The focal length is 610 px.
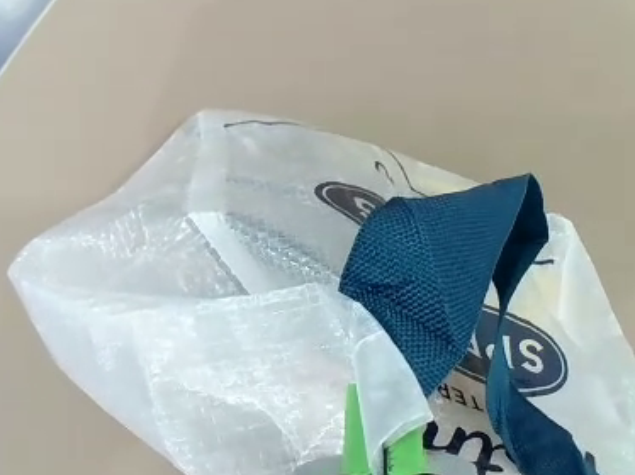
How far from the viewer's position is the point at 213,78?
1.088 feet

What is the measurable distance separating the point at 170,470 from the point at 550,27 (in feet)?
1.24

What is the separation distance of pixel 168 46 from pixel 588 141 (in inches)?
11.01

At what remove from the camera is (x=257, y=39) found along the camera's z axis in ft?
1.10

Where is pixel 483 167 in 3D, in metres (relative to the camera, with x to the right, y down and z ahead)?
(0.103, -0.045, 0.374)

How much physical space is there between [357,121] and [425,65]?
5.6 cm

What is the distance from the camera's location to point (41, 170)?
1.036 feet

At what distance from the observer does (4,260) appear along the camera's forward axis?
316 millimetres

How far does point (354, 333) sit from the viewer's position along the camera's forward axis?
0.500 feet

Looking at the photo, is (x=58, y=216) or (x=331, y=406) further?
(x=58, y=216)

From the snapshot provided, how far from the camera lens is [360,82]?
0.35 metres

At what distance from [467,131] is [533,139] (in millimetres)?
50

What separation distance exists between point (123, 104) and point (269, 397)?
21.7 centimetres

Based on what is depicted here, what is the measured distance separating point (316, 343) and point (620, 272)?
0.33 metres

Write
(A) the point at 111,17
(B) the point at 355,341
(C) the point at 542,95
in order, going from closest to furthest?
(B) the point at 355,341 → (A) the point at 111,17 → (C) the point at 542,95

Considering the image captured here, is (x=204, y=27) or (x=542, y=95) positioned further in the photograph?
(x=542, y=95)

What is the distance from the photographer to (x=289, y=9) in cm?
33.6

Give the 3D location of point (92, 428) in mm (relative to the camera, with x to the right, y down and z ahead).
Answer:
(-137, 110, 337)

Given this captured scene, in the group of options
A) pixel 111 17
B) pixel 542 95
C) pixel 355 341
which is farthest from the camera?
pixel 542 95

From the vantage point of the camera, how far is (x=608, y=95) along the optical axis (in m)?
0.39

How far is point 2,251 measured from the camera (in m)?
0.32

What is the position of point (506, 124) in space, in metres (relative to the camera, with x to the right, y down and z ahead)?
(0.119, -0.074, 0.375)
